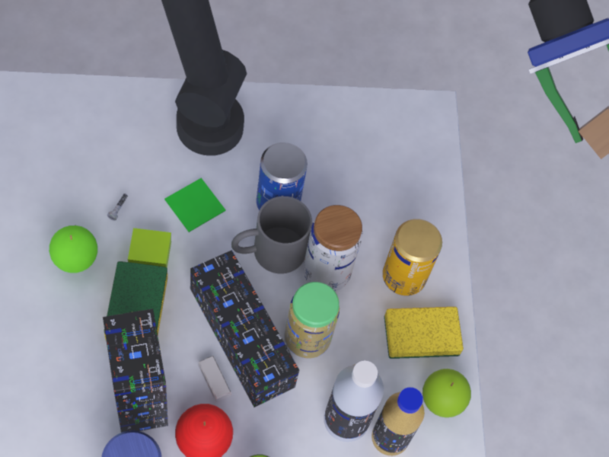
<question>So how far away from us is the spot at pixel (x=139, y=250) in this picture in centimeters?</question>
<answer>162</answer>
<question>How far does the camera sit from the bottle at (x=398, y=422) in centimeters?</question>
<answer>144</answer>
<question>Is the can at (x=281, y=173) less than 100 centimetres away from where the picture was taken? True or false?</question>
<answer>false</answer>
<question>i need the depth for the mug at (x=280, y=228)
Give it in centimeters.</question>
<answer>168</answer>
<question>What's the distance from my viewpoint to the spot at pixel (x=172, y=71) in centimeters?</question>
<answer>256</answer>
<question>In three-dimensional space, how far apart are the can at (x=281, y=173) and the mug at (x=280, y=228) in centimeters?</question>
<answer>12</answer>
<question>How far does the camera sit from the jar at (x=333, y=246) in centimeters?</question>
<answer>152</answer>
